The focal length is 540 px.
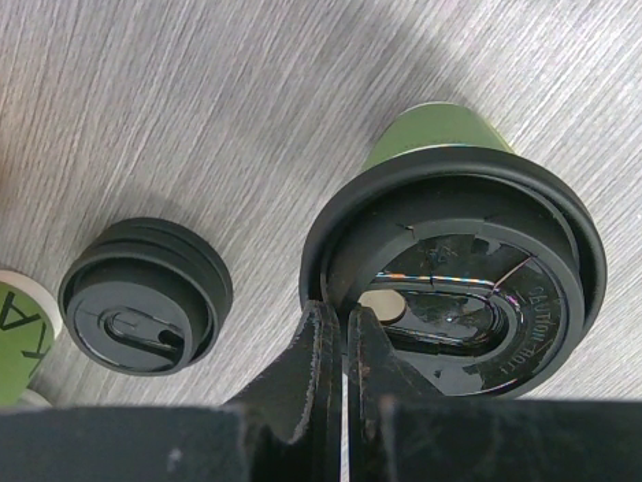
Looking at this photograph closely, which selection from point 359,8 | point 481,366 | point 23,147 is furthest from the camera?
point 23,147

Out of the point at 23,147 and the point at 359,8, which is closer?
the point at 359,8

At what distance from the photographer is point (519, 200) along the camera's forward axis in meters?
0.14

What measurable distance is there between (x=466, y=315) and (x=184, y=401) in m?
0.28

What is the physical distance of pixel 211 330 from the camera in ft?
1.03

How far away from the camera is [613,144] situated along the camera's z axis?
0.25 metres

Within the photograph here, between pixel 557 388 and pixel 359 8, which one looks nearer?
pixel 359 8

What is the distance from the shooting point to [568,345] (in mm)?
151

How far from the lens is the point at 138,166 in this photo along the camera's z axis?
297 millimetres

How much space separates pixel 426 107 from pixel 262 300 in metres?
0.15

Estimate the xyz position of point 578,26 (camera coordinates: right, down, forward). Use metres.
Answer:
(0.114, -0.095, 0.231)

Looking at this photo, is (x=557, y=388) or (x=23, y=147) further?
(x=557, y=388)

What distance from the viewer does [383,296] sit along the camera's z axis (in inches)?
5.92

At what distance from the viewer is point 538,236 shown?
0.13 metres

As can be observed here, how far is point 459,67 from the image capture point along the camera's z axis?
24.7cm

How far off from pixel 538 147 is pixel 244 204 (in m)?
0.16

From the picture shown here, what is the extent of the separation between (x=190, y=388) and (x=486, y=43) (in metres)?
0.29

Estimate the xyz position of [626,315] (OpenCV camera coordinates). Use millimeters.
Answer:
(176, 43, 298)

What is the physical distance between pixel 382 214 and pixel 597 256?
0.207ft

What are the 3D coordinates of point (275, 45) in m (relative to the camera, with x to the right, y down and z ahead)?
(-0.021, -0.092, 0.255)

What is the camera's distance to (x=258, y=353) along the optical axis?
1.154ft

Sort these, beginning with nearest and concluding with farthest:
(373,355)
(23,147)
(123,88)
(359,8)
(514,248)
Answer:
(373,355) → (514,248) → (359,8) → (123,88) → (23,147)

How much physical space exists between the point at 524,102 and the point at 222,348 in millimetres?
235
